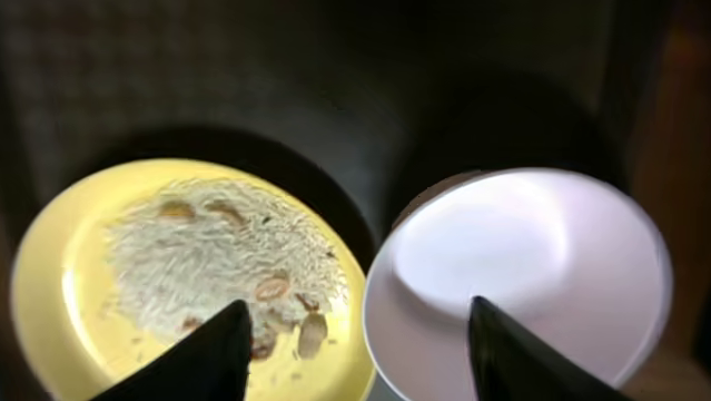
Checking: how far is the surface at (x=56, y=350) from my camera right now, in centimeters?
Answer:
19 cm
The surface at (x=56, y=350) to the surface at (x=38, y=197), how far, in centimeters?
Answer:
8 cm
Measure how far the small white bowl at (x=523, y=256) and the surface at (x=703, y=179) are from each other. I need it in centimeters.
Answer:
9 cm
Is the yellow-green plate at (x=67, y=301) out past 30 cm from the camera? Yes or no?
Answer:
no
